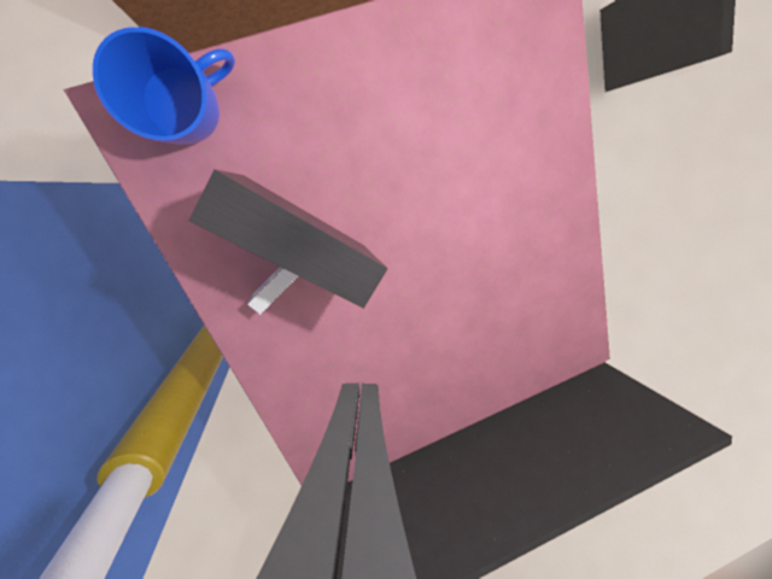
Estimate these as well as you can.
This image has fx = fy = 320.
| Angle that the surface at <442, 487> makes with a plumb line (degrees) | 0 deg |
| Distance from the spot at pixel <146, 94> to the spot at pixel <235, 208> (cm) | 22.5cm |
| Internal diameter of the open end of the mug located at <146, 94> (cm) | 9.0cm |
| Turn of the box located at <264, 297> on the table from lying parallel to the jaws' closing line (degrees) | 43 deg |
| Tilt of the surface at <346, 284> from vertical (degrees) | 90 deg |
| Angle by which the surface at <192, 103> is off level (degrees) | 0 deg |
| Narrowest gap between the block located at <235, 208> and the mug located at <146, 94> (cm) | 5.1cm |
